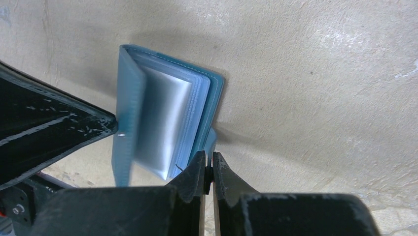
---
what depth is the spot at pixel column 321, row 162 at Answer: 16.1 centimeters.
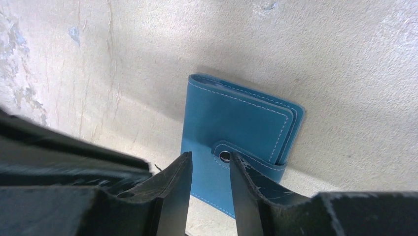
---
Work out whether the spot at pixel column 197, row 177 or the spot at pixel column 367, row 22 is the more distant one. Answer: The spot at pixel column 197, row 177.
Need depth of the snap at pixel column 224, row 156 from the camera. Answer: 15.5 centimeters.
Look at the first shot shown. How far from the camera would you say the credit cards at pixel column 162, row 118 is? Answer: 17.3 centimeters.
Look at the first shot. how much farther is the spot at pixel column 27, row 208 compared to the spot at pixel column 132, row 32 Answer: 11.5 centimeters.
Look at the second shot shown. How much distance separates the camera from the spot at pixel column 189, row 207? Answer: 22.1 centimeters.
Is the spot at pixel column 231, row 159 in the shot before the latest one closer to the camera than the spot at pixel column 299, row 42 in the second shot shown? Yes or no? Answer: No.
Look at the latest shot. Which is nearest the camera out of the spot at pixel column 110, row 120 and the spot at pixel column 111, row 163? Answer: The spot at pixel column 111, row 163.
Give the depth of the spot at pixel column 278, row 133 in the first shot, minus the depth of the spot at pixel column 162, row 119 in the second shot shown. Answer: -2.9 centimeters.
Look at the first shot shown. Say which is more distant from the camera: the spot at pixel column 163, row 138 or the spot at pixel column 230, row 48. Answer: The spot at pixel column 163, row 138.
